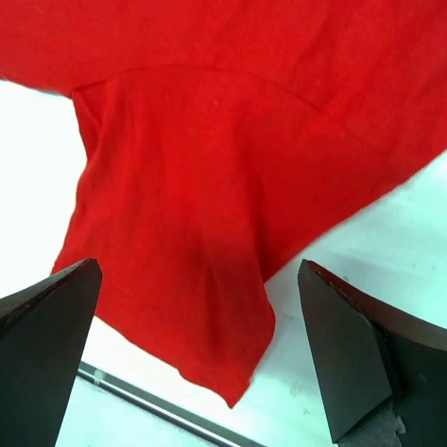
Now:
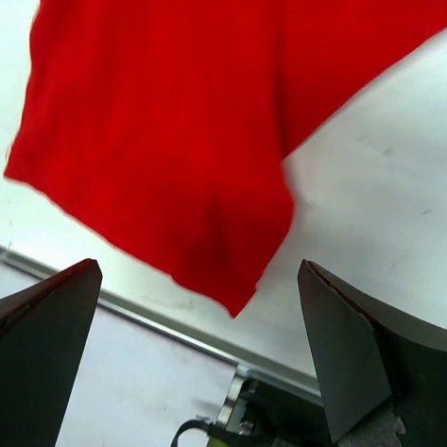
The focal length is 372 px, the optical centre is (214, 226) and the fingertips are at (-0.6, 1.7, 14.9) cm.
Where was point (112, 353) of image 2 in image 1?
[126, 437]
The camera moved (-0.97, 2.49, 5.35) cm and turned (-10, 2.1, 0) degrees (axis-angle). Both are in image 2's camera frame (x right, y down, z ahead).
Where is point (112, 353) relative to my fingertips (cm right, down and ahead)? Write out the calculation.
Match in image 1: (126, 437)
Lens distortion: small
Without the rotation = (126, 437) rotated by (10, -2.1, 0) degrees = (119, 360)
Parallax in x = 119 - 112 = 7 px, too small to triangulate
Depth by eye ≈ 27.2 cm
Right of the camera = (x - centre x) · depth / focal length = (112 - 214) · 27.2 / 372 = -7.5 cm
Down from the camera = (y - centre y) · depth / focal length = (353 - 226) · 27.2 / 372 = 9.3 cm
From the fingertips = (right, down, depth) - fingertips = (-7.5, 9.3, 27.2) - (-0.6, 1.7, 14.9) = (-6.9, 7.6, 12.3) cm
Is that point where the fingertips would close? no
